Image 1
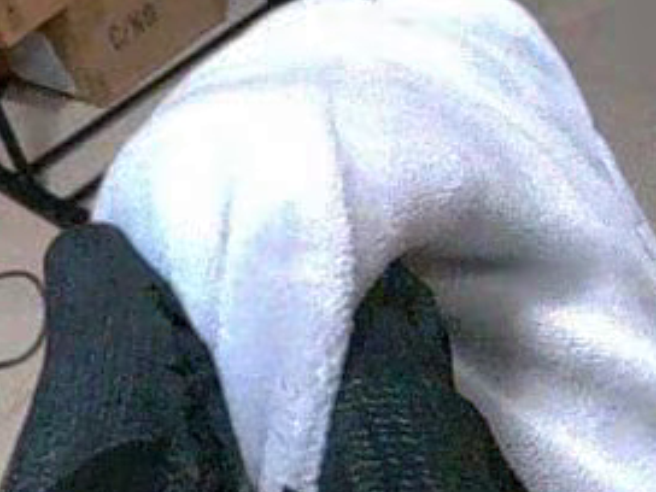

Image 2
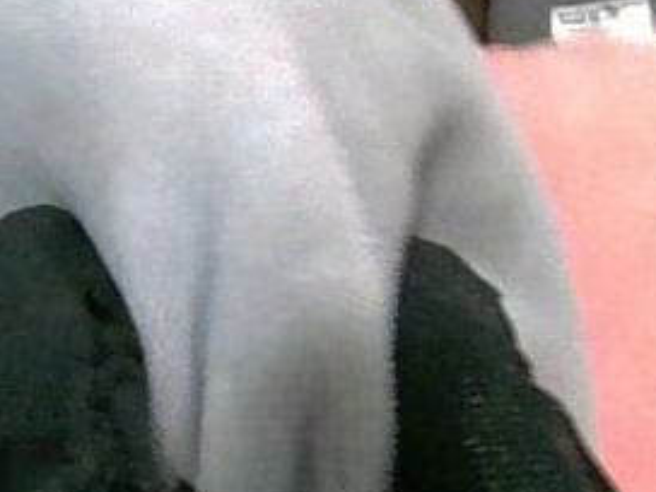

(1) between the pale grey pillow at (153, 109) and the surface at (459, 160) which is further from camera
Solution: the surface at (459, 160)
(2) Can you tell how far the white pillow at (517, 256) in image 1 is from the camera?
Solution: about 103 mm
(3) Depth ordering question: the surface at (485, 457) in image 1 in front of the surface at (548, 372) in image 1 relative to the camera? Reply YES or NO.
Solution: YES
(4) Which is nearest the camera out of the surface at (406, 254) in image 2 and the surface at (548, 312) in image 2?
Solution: the surface at (406, 254) in image 2
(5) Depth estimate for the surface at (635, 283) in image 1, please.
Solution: about 117 mm
